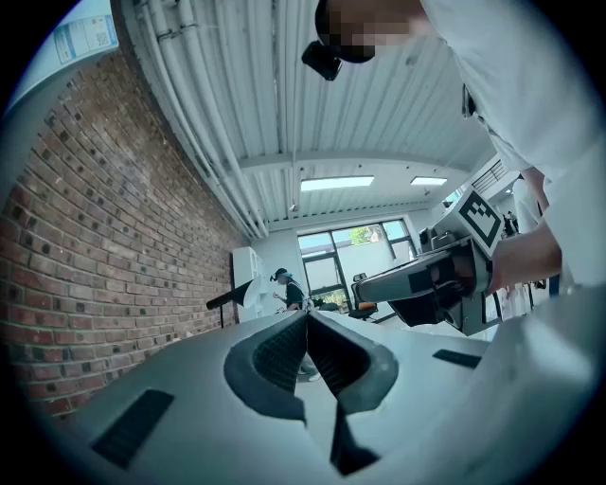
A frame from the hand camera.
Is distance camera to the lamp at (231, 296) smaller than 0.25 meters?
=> no
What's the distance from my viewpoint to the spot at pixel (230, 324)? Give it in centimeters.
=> Looks like 148.8 centimeters.
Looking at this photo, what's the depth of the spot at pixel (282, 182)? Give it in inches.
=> 94.2 inches.
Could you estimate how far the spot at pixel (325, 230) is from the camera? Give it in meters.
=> Approximately 3.964 meters.
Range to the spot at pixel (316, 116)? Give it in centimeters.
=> Maybe 140.6 centimeters.
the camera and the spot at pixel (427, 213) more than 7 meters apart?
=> no
